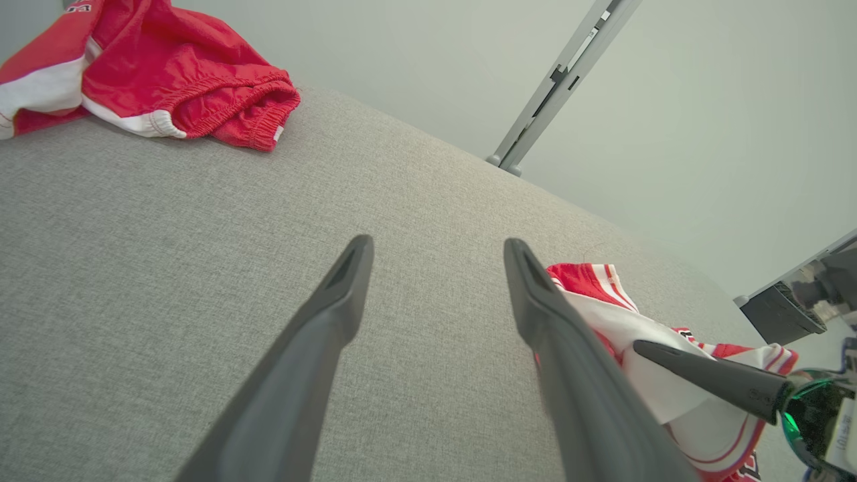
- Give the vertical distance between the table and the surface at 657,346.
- Its height is 79mm.
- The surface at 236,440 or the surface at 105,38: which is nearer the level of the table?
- The surface at 105,38 is lower.
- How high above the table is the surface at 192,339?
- It's 0mm up.
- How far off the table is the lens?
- It's 216mm up.
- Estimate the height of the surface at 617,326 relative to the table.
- Its height is 63mm.
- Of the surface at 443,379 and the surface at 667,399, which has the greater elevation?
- It's the surface at 667,399.
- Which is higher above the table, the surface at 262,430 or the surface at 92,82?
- The surface at 262,430 is higher.
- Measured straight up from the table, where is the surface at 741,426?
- It's 91mm up.
